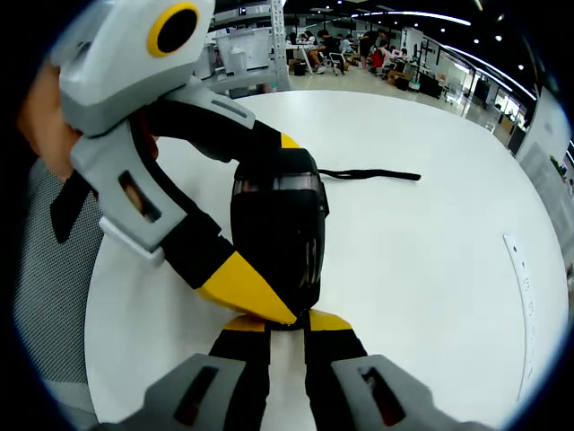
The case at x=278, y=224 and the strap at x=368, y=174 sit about 0.16 metres from each other.
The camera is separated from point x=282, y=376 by 0.10 metres.
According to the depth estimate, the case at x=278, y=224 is 0.08 metres from the camera.
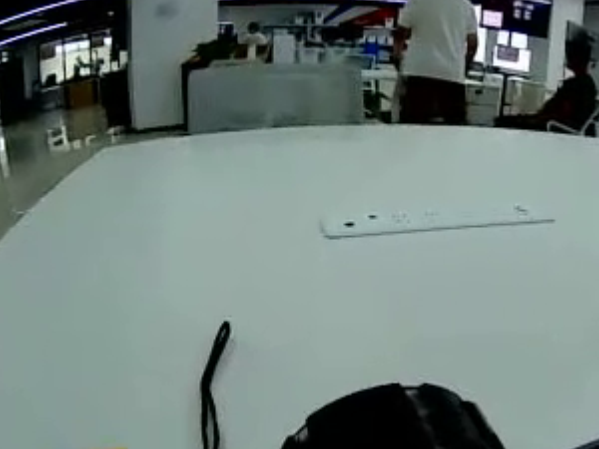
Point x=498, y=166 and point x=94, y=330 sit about 0.68 metres from each other.
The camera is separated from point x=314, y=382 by 0.24 metres.
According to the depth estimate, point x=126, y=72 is 5.41 metres from the camera.
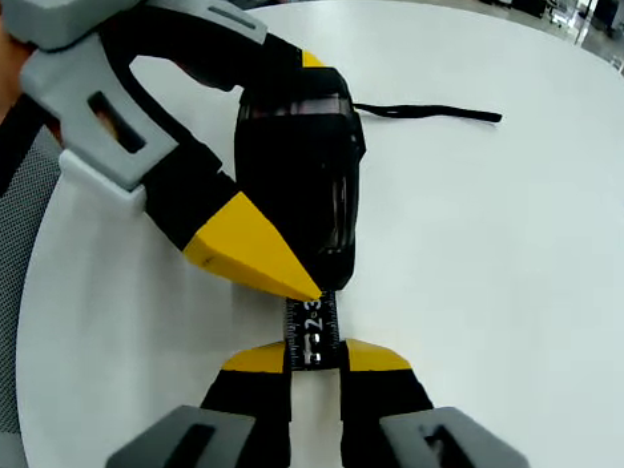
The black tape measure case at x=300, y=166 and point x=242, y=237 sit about 0.03 metres from each other.
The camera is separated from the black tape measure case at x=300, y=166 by 0.09 metres.
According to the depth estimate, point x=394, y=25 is 0.29 metres from the camera.
